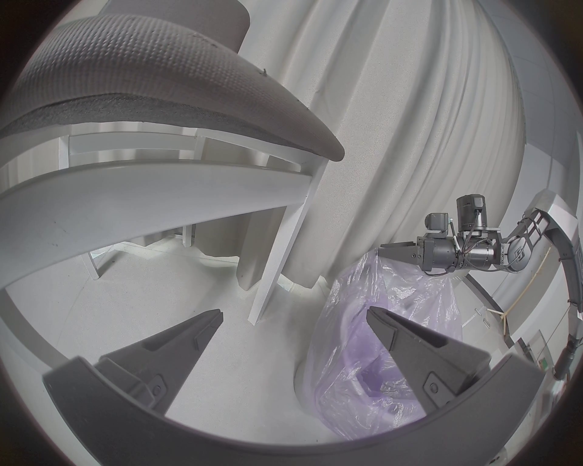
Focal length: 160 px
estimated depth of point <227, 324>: 36 centimetres
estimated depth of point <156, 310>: 30 centimetres
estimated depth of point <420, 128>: 30 centimetres
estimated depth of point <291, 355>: 34 centimetres
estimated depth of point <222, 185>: 9 centimetres
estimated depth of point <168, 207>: 7 centimetres
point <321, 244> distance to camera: 47 centimetres
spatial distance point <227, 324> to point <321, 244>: 35 centimetres
